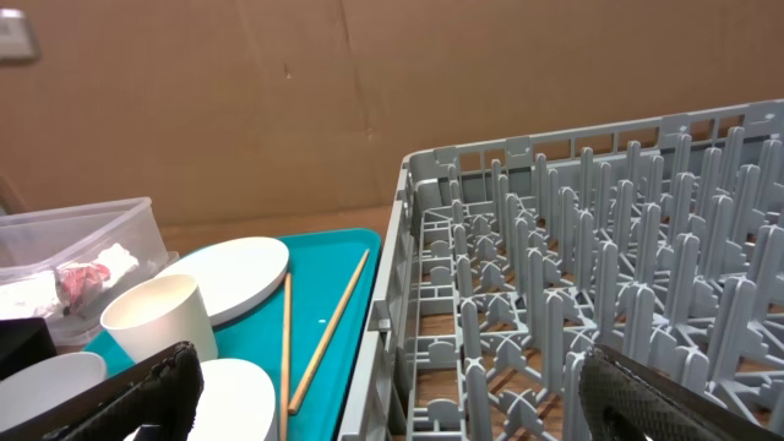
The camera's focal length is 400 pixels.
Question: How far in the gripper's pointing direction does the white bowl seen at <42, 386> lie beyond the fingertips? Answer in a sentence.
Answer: The remaining forward travel before the fingers are even with the white bowl seen at <42, 386> is 17.6cm.

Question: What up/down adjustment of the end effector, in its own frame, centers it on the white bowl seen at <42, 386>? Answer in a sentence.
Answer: In the tool frame, the vertical correction needed to align with the white bowl seen at <42, 386> is 20.3cm down.

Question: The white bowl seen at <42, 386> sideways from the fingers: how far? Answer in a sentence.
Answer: The off-center distance of the white bowl seen at <42, 386> from the gripper centerline is 30.1cm to the left.

